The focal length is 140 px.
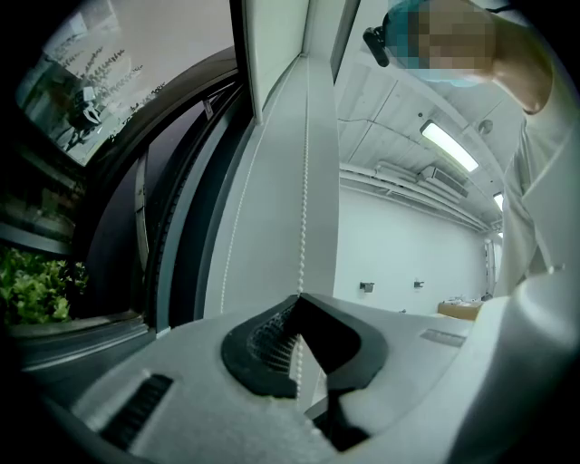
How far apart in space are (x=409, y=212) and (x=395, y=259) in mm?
932

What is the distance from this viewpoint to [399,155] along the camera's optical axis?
148.6 centimetres

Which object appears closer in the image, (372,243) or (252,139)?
(252,139)

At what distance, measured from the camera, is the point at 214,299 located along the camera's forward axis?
0.696 feet

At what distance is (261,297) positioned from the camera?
8.74 inches

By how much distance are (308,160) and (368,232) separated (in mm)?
1879

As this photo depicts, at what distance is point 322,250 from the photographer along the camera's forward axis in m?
0.246

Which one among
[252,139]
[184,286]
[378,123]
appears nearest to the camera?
[184,286]

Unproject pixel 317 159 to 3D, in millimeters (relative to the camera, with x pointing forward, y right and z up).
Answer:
(295, 59, 169)

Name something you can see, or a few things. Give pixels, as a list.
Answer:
- bead chain [304,209]

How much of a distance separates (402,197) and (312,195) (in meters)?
2.568

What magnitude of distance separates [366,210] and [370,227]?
0.881ft

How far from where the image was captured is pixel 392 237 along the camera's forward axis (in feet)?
6.039

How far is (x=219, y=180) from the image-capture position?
225 mm

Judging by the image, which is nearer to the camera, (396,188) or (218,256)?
(218,256)

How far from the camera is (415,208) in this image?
77.87 inches

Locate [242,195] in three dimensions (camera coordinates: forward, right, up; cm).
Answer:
(26.0, -10.0, 7.2)

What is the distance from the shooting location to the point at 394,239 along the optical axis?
183.8 cm
